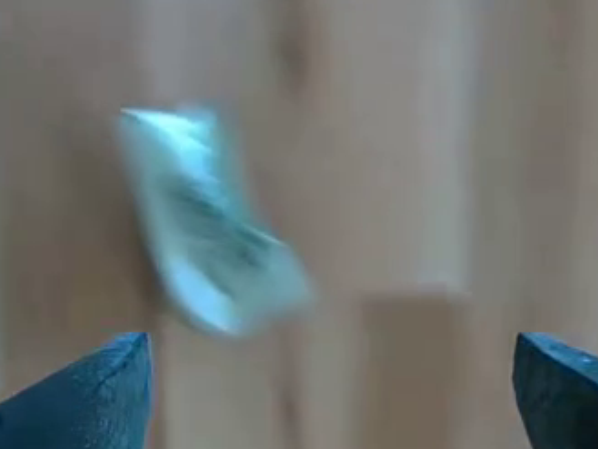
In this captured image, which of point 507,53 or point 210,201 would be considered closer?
point 210,201

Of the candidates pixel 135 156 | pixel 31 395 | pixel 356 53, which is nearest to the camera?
pixel 31 395

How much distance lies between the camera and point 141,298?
0.16 metres

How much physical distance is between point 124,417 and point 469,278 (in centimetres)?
11.7

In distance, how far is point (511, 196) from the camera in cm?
17.7

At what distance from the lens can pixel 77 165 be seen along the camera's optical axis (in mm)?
154

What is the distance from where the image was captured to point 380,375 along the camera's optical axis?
0.17m

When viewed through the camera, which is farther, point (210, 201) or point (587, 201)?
point (587, 201)

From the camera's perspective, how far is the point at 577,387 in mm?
87

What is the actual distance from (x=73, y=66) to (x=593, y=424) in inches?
5.49

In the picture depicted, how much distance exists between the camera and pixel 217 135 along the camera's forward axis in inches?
6.28

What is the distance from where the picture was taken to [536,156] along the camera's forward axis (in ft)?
0.58

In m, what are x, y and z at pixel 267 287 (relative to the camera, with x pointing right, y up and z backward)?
(-0.009, -0.018, -0.164)

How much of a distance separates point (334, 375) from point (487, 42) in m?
0.10

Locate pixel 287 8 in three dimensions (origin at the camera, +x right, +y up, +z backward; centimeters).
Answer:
(-0.3, 5.8, -16.1)

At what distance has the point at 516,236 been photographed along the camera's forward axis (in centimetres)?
17.9

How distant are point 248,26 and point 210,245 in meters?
0.06

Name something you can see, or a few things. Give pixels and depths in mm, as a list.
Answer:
- single packet (206,247): 157 mm
